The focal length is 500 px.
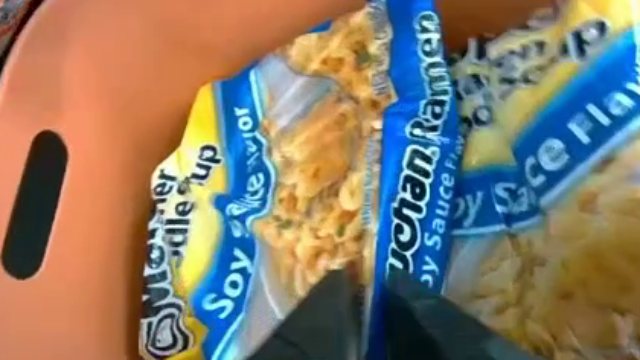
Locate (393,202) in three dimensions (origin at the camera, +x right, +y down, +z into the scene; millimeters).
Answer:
(17, 5, 114)

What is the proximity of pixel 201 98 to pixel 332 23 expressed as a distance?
5.2cm

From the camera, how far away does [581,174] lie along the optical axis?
0.319 ft

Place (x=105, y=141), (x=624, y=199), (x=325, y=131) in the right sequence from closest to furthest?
(x=624, y=199) → (x=325, y=131) → (x=105, y=141)

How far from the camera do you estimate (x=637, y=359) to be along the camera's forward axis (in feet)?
0.296

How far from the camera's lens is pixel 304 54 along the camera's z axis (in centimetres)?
15.5

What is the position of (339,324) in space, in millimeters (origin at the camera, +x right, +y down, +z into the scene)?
(3, 23, 77)

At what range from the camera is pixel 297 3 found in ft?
0.510

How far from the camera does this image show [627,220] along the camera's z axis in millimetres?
88

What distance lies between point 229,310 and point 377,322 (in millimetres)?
47

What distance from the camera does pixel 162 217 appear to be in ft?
0.525

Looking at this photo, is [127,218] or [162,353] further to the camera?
[127,218]

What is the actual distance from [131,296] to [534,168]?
14.0cm

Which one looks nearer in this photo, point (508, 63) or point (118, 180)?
point (508, 63)

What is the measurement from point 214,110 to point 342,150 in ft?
0.177

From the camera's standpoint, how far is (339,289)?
9.2 cm

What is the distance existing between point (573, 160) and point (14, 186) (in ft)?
0.482

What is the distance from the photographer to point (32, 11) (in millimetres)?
293

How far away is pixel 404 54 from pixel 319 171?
38 mm

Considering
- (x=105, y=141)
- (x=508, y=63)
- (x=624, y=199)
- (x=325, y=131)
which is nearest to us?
(x=624, y=199)

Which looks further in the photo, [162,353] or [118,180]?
[118,180]

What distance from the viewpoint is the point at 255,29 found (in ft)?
0.547

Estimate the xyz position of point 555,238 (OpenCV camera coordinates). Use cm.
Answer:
(4.9, 1.2, 10.1)
